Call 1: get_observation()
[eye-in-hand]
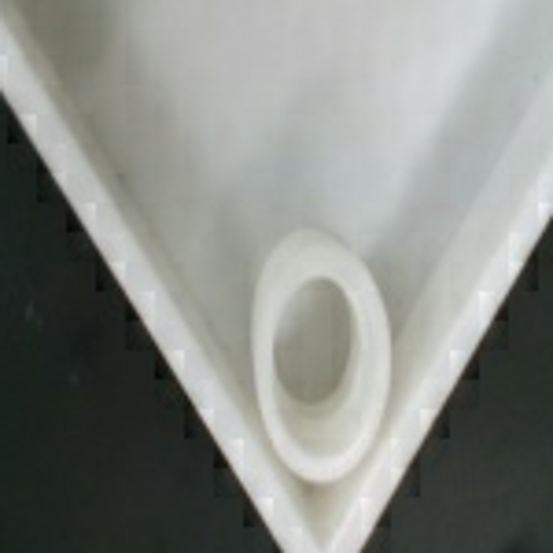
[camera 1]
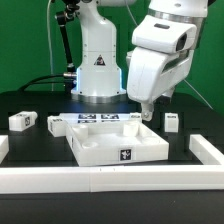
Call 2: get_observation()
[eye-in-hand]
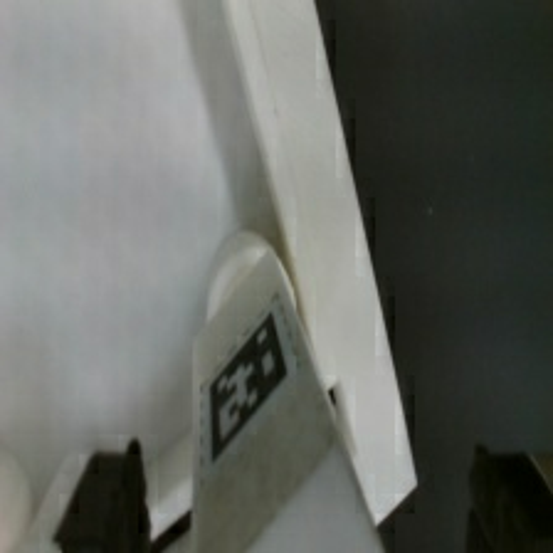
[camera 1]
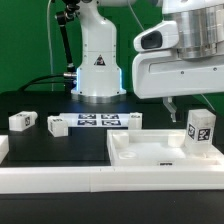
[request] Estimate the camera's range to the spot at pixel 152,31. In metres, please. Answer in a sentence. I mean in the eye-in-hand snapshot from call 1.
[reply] Relative to the camera, the spot at pixel 152,31 sits at a depth of 0.155m.
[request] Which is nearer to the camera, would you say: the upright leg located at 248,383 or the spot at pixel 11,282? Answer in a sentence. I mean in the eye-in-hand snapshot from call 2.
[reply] Of the two, the upright leg located at 248,383 and the spot at pixel 11,282, the one nearest the camera is the upright leg located at 248,383.
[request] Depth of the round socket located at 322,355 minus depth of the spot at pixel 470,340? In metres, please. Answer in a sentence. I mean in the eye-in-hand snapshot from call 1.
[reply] The round socket located at 322,355 sits deeper in the scene than the spot at pixel 470,340, by 0.024m.
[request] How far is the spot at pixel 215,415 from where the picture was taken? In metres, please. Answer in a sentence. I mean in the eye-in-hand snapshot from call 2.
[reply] The z-distance from the camera to the spot at pixel 215,415 is 0.100m.
